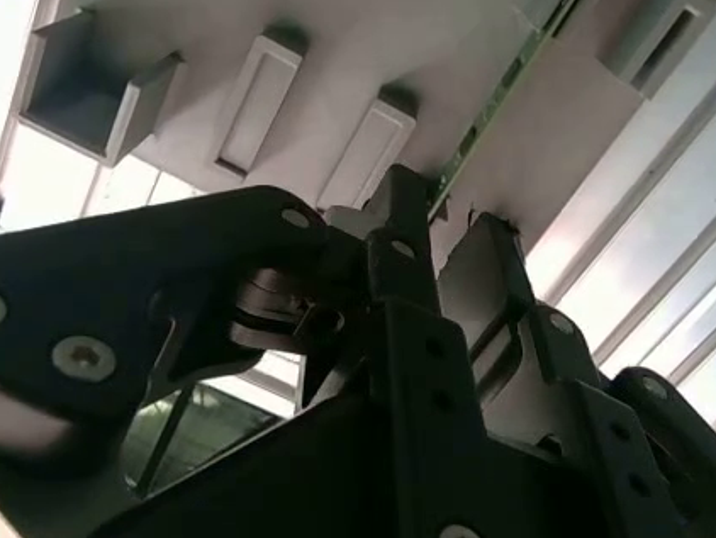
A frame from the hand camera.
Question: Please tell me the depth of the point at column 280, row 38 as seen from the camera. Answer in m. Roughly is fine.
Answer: 0.25 meters.

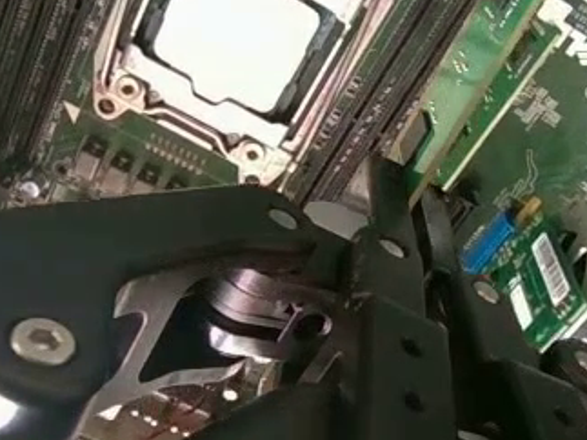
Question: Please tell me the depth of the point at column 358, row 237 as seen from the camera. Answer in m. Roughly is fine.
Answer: 0.13 meters.

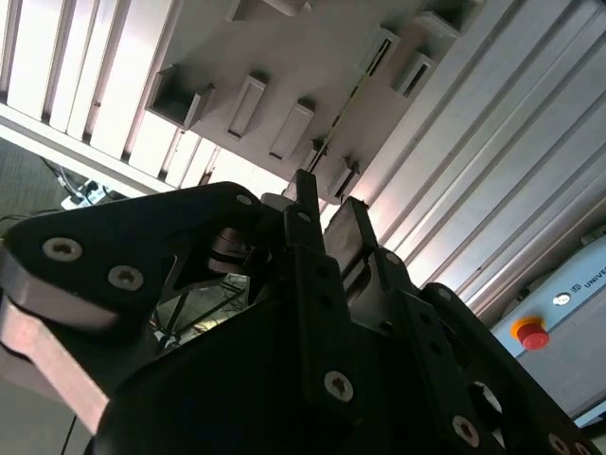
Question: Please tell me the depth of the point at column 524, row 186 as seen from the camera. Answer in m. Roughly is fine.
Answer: 0.37 meters.

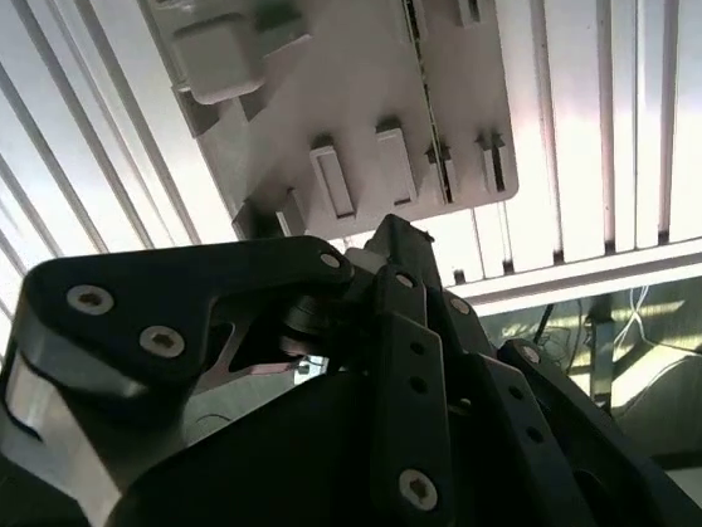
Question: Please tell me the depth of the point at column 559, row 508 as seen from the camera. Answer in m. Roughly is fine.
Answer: 0.07 meters.

